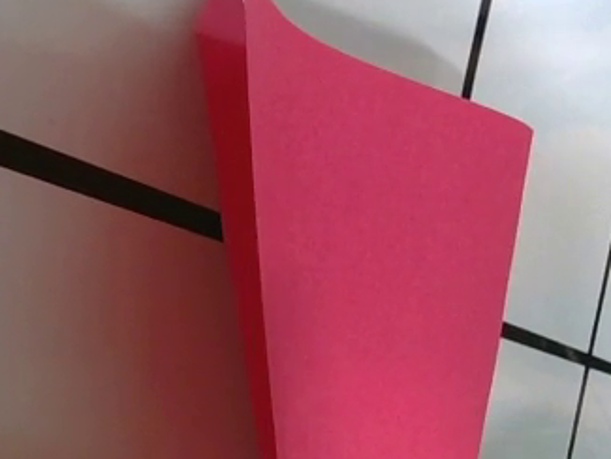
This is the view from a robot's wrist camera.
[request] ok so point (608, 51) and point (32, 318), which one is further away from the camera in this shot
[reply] point (608, 51)
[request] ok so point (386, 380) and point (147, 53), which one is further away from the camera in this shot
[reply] point (386, 380)
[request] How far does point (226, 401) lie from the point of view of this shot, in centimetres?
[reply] 11.3 centimeters
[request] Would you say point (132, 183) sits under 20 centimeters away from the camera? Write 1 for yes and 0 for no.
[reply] 1
